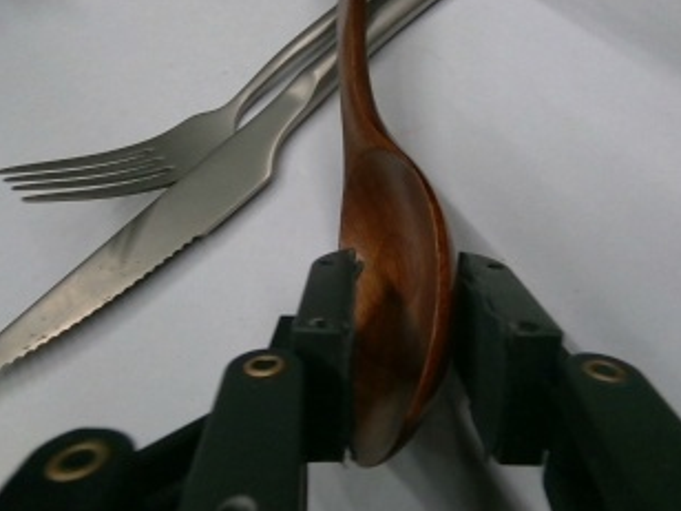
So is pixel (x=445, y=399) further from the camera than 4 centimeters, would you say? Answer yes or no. yes
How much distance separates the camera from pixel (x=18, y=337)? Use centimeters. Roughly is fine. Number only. 13
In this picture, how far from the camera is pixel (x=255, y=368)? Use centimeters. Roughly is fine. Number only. 7
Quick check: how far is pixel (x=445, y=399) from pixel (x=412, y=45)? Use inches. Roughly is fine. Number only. 5
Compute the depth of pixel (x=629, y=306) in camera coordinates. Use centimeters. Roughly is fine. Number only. 10
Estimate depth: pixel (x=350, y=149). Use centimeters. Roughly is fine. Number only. 11
